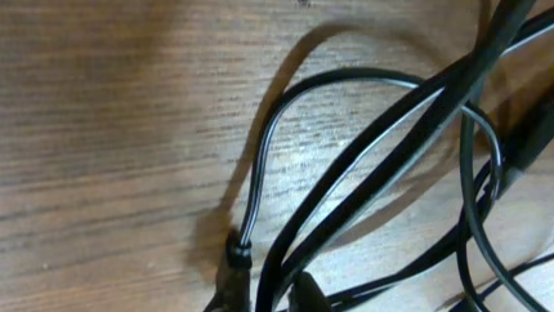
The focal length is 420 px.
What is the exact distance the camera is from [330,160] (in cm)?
12.9

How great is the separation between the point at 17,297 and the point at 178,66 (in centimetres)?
8.0

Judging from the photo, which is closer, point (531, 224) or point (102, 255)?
point (102, 255)

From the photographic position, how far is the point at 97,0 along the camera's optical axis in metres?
0.08

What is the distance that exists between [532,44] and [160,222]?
128mm

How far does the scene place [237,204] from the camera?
126mm

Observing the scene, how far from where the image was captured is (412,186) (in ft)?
0.51

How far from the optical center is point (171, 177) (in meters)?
0.11

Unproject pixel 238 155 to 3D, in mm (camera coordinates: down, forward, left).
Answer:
(0, 114, 10)

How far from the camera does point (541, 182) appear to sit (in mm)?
191

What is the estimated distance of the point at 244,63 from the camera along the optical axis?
0.322ft

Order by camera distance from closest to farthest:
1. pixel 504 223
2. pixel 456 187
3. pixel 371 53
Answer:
pixel 371 53 → pixel 456 187 → pixel 504 223

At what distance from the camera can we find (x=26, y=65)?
8.1cm

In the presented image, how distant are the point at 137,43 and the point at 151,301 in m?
0.09

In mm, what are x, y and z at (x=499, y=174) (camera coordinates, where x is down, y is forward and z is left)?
(7, 160, -86)

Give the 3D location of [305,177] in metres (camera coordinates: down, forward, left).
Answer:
(0.006, 0.129, -0.009)

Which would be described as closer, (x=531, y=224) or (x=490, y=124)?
(x=490, y=124)

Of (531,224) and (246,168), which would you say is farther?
(531,224)

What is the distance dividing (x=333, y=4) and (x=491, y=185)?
0.353 feet

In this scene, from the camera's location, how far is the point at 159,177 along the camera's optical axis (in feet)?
0.36

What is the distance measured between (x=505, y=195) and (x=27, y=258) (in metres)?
0.18

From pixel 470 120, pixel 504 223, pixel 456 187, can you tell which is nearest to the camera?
pixel 470 120

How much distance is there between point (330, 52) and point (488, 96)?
0.07m
